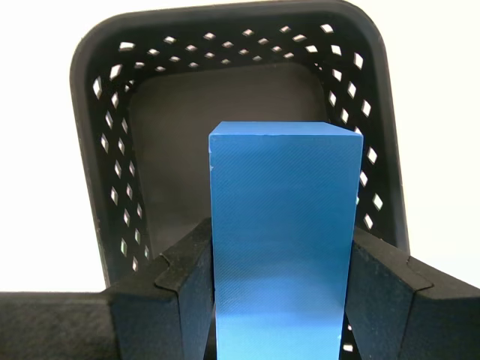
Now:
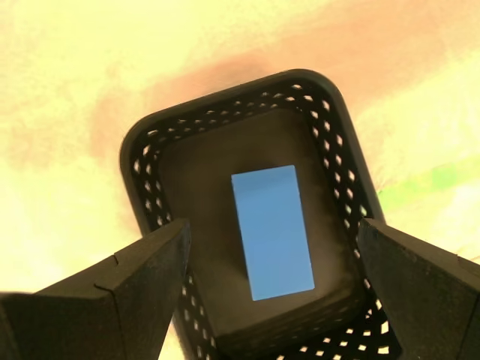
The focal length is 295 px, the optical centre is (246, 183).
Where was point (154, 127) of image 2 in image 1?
[131, 37]
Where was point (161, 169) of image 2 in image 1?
[132, 106]
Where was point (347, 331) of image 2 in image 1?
hidden
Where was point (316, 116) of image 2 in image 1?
[338, 78]
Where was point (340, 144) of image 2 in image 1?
[367, 113]
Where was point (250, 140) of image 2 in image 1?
[251, 94]
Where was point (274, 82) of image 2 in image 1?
[302, 12]
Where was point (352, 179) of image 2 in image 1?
[373, 160]
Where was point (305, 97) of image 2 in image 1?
[332, 48]
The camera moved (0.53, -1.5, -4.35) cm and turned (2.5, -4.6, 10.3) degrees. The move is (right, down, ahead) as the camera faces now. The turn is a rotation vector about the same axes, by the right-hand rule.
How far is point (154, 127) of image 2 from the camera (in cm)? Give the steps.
Same point in image 1: (131, 37)
Lens distortion: small
With the camera's turn undone = (131, 37) rotated by (-2.5, 4.6, -10.3) degrees = (138, 76)
Shift in y = 76 − 127 = -51 px
Pixels from centre = 76 − 183 = -107 px
Depth = (focal length × move down − pixels from centre × move ahead) ÷ shift = (295 × (-1.5) − (-107) × (-4.35)) ÷ (-51) = (-442.5 − 465.45) ÷ (-51) = -907.95 ÷ (-51) = 17.8 cm
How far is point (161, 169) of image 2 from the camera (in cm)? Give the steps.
Same point in image 1: (132, 106)
Lens distortion: small
With the camera's turn undone = (132, 106) rotated by (-2.5, 4.6, -10.3) degrees = (149, 140)
Shift in y = 140 − 169 = -29 px
Pixels from centre = 140 − 183 = -43 px
Depth = (focal length × move down − pixels from centre × move ahead) ÷ shift = (295 × (-1.5) − (-43) × (-4.35)) ÷ (-29) = (-442.5 − 187.05) ÷ (-29) = -629.55 ÷ (-29) = 21.7 cm
